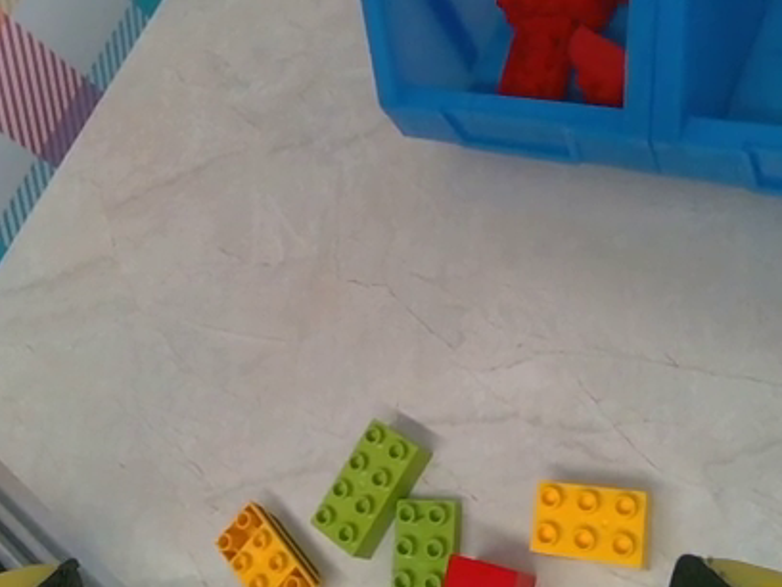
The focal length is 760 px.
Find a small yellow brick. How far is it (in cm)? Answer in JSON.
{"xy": [595, 524], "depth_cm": 32.4}
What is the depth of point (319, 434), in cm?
42.8
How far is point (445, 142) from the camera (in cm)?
46.1
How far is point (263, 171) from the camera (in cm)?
52.7
